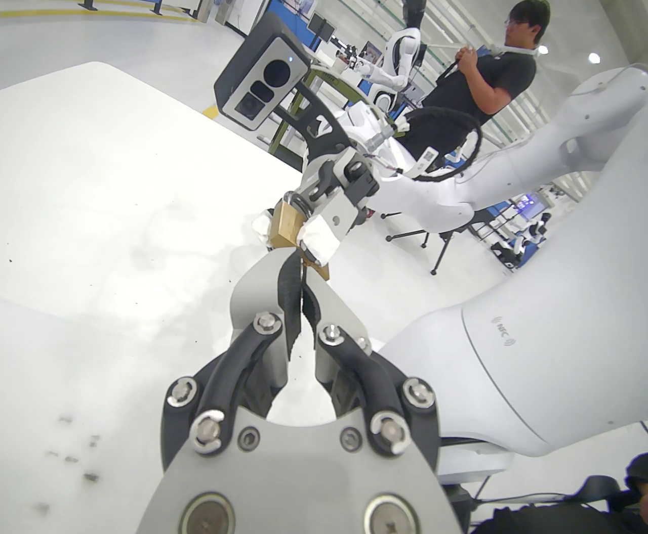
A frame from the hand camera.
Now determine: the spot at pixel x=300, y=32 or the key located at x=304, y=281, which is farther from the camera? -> spot at pixel x=300, y=32
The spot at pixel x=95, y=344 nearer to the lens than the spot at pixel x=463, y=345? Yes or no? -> yes
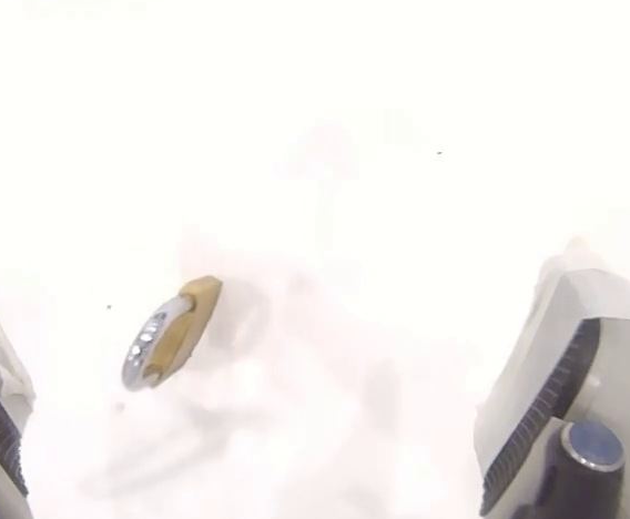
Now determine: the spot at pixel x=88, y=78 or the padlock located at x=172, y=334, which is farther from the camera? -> spot at pixel x=88, y=78
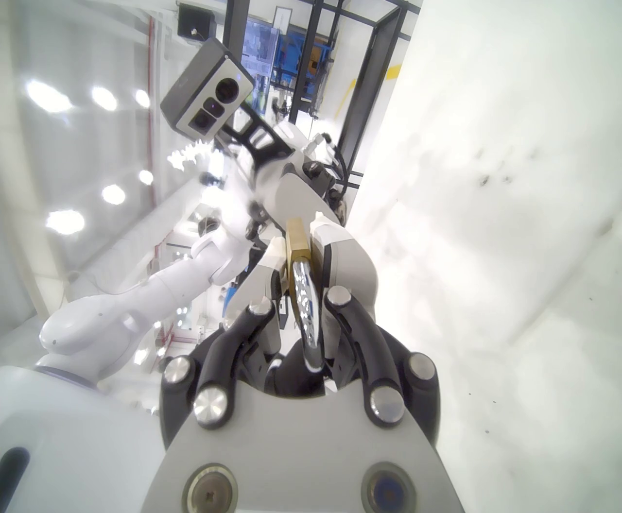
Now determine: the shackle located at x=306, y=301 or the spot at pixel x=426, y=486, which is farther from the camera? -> shackle located at x=306, y=301
